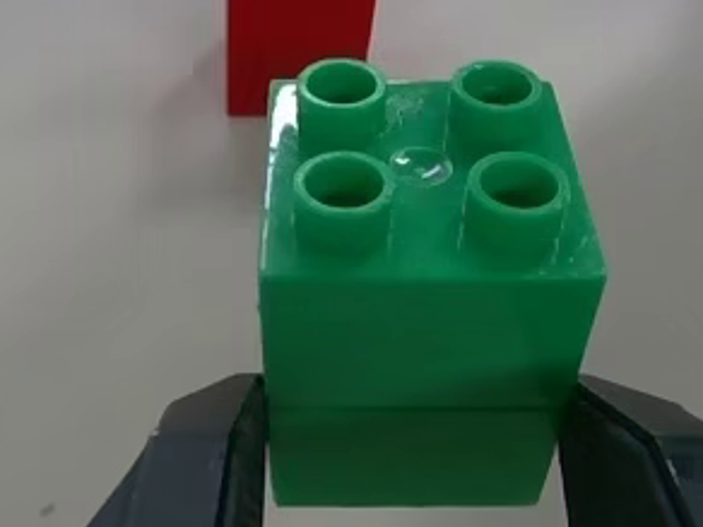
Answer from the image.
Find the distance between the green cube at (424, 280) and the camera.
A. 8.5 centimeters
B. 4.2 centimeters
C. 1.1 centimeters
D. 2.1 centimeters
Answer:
A
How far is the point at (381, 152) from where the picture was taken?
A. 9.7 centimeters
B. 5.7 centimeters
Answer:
A
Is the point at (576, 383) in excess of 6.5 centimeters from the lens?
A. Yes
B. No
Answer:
A
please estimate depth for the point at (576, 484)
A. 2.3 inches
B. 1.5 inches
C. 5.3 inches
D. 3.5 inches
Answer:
D
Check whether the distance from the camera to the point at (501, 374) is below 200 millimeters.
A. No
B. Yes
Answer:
B
